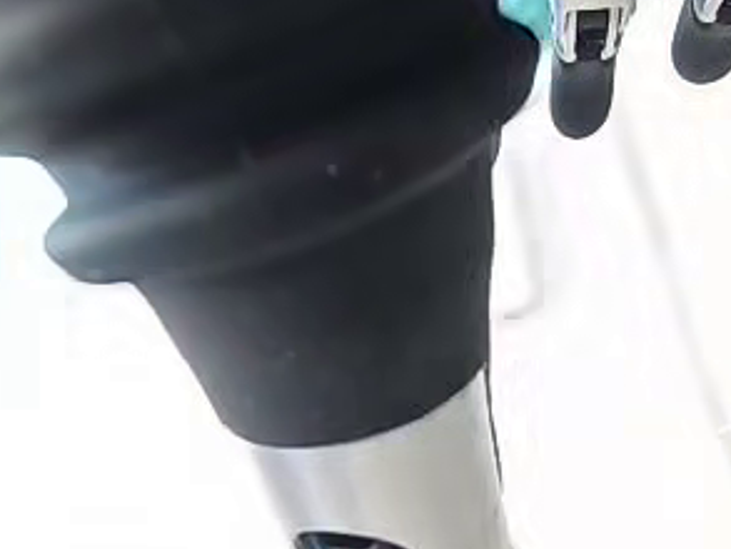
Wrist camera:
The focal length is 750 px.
<question>Which has more distance from the camera: the spot at column 78, row 36 or the spot at column 305, row 532?</question>
<answer>The spot at column 305, row 532</answer>
<question>Which has more distance from the camera: the spot at column 485, row 475 or the spot at column 295, row 88?</question>
<answer>The spot at column 485, row 475</answer>
<question>The spot at column 487, row 223 is how far from the camera?</question>
<answer>~7.0 cm</answer>
<question>Based on this photo, what's the distance between the spot at column 173, row 173 and the spot at column 485, row 475?</question>
<answer>~4.5 cm</answer>
<question>How far from the camera would you say the spot at column 173, row 173 is?</question>
<answer>~5.8 cm</answer>
<question>For this image, is the spot at column 467, row 258 less than 4.4 cm away from the camera?</question>
<answer>No</answer>
